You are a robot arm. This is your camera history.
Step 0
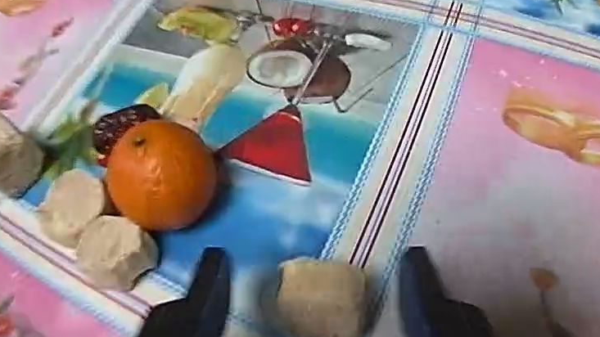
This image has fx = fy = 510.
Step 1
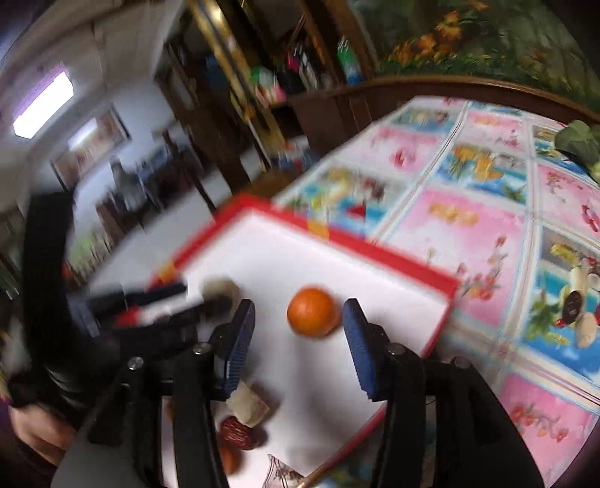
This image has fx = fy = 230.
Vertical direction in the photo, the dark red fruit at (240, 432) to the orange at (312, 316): up.
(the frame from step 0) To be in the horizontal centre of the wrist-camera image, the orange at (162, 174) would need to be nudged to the right.
